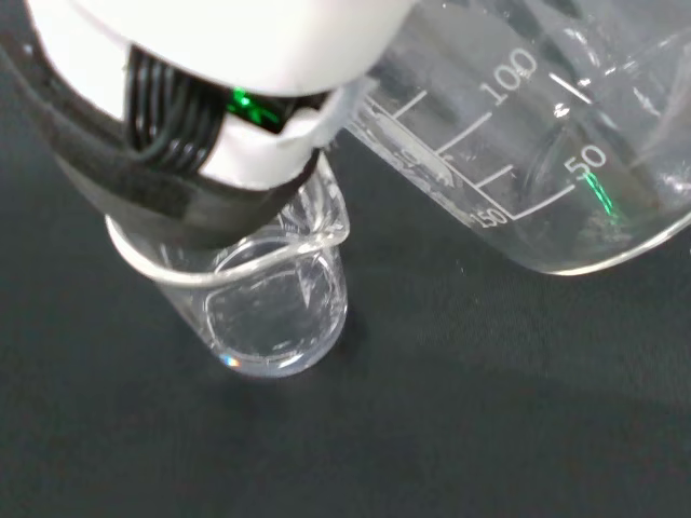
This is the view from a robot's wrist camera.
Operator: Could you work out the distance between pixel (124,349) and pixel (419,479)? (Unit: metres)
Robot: Best guess: 0.137 m.
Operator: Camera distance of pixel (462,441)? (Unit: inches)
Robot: Close to 10.1 in.
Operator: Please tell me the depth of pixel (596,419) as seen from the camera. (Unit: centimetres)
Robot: Close to 25.8 cm.
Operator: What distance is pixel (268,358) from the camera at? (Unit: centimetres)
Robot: Estimated at 25.9 cm.
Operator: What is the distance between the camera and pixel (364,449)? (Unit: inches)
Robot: It's roughly 10.2 in from the lens.
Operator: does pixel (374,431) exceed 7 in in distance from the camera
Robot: Yes
